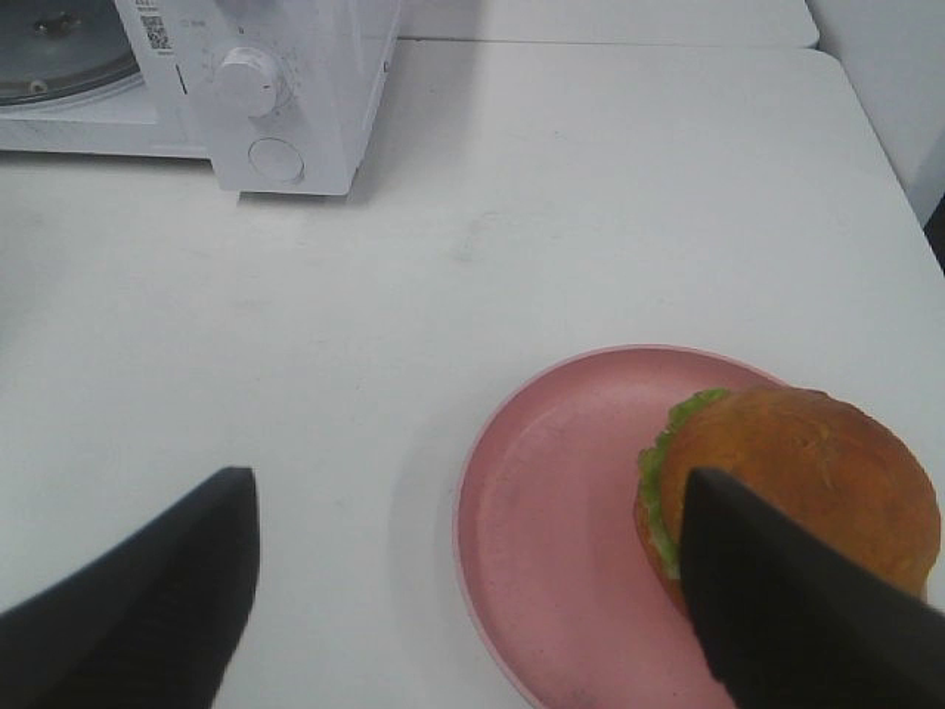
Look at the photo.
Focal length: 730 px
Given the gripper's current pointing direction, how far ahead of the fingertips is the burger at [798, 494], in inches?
Still 5.2 inches.
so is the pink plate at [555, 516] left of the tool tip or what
Nope
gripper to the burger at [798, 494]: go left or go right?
From what I can see, right.
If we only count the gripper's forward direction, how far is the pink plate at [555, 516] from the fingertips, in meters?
It's 0.208 meters.
